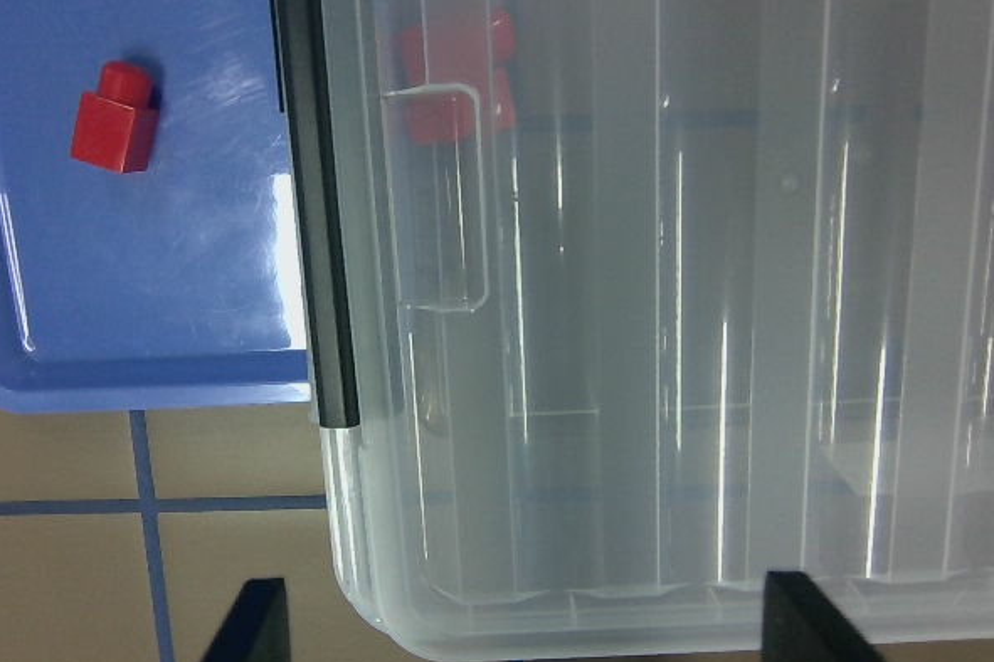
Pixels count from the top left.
how much do i slide the jaws over and up or down so they're lined up on the red block seen at (x=116, y=120)
A: left 0.19m, down 0.13m
B: right 0.19m, down 0.13m
C: right 0.19m, up 0.13m
D: left 0.19m, up 0.13m
-> D
What is the remaining forward travel for the fingers to reach the red block seen at (x=116, y=120)?
A: 0.14m
B: 0.48m
C: 0.26m
-> C
